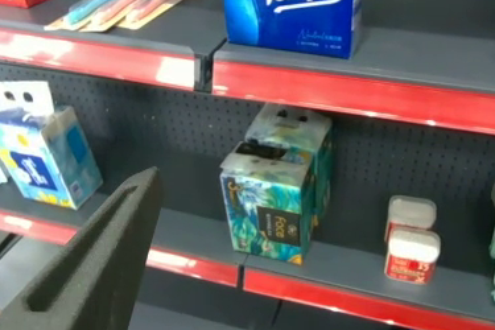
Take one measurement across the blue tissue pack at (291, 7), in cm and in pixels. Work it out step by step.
Actual size: about 15.7 cm
Edge pixels: (225, 7), (361, 7)
Apparent size = 361 - 225 = 136 px
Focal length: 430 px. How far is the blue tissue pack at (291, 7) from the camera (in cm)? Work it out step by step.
Depth = focal length * actual size / apparent size = 430 * 15.7 / 136 = 49.6 cm
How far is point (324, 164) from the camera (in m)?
0.77
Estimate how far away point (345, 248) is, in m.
0.79
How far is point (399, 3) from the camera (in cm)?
63.3
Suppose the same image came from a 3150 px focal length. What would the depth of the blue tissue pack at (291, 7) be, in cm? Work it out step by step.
Depth = focal length * actual size / apparent size = 3150 * 15.7 / 136 = 363.6 cm
